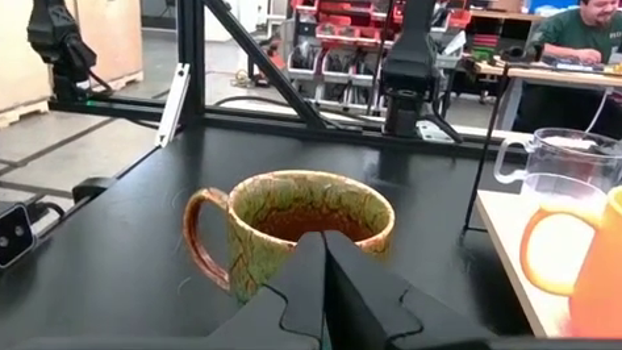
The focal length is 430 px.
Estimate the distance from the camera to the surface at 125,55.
3509 millimetres.
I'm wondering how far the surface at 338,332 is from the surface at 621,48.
2826 millimetres.
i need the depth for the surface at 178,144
630 millimetres.
